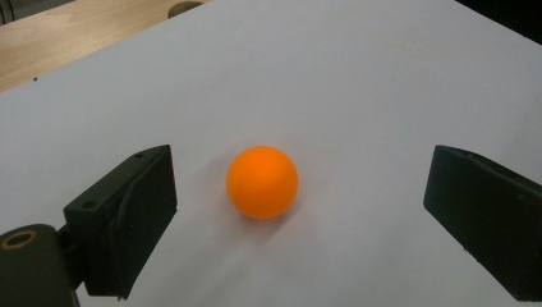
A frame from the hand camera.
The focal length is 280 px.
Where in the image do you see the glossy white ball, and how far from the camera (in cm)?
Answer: There isn't a glossy white ball in this view.
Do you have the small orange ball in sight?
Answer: yes
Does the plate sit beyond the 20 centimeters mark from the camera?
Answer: No plate in view, so I can't say.
